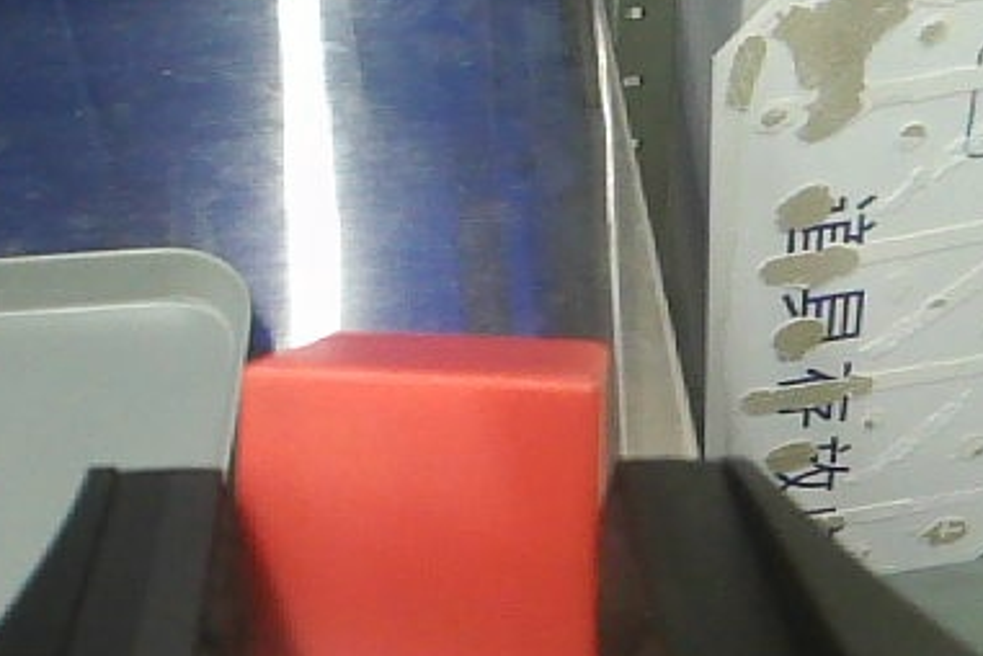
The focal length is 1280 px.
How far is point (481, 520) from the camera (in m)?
0.11
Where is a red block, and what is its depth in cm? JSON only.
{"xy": [421, 473], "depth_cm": 10.9}
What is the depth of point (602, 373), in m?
0.11
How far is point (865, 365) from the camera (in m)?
1.05
